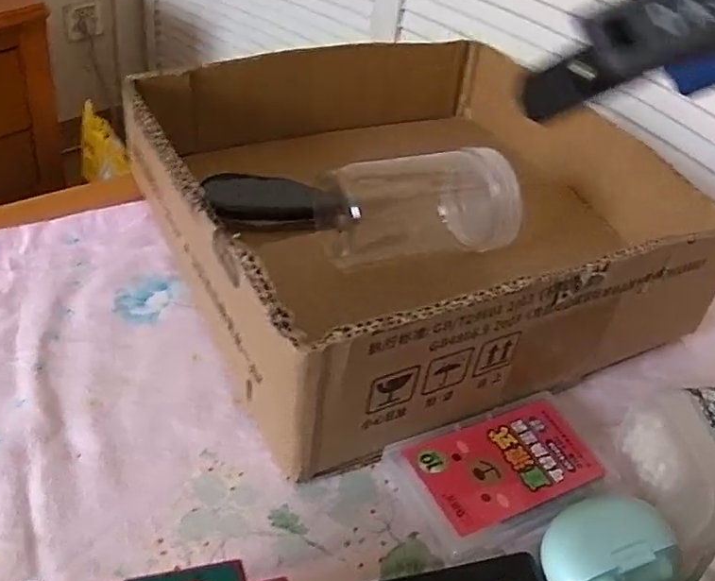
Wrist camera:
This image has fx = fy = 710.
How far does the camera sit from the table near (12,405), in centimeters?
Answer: 27.3
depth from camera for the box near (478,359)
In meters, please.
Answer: 0.265
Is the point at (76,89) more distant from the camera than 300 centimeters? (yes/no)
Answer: no
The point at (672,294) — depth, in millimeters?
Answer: 316
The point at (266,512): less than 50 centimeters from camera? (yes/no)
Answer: yes
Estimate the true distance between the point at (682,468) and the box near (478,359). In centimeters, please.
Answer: 9.4
